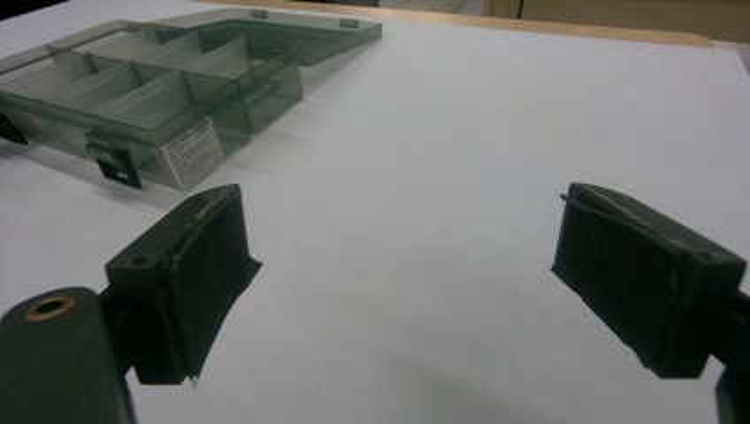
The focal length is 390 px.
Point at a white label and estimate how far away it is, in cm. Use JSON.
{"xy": [193, 154], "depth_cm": 21.3}
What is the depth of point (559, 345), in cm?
14.1
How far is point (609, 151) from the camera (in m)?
0.23
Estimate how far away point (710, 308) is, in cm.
6.7
